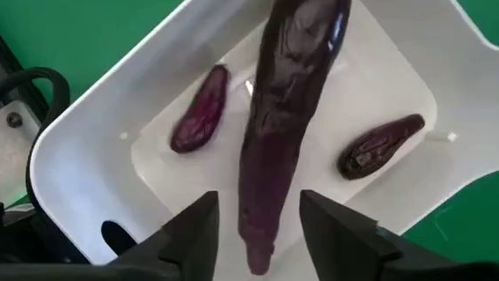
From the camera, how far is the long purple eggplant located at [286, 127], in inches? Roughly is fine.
The long purple eggplant located at [286, 127] sits about 6 inches away.
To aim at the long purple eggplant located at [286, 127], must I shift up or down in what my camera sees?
Up, as the camera sees it.
